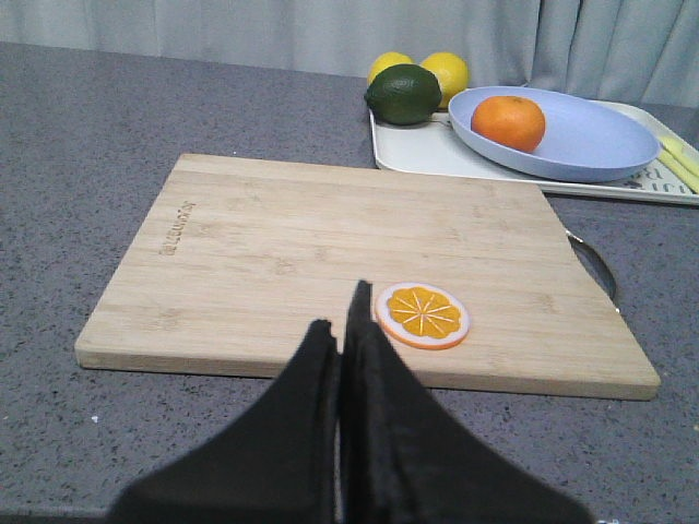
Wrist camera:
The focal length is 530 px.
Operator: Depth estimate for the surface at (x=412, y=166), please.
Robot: 54.3 centimetres
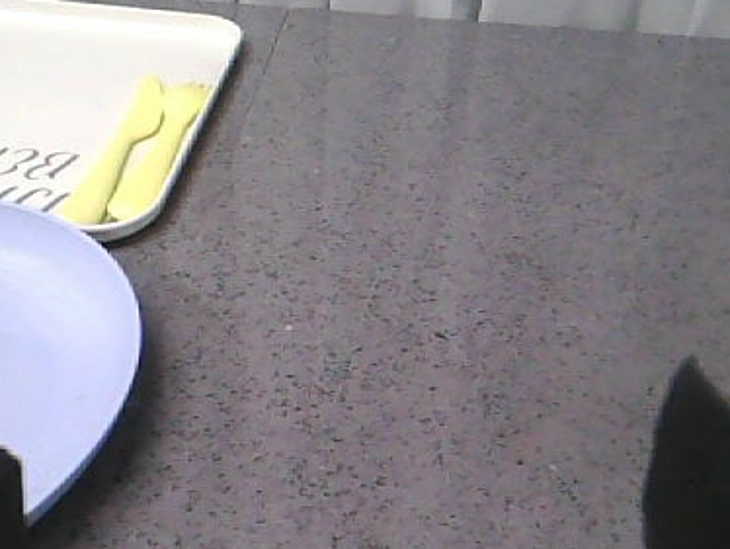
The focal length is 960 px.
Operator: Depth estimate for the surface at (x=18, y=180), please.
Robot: 50.2 centimetres
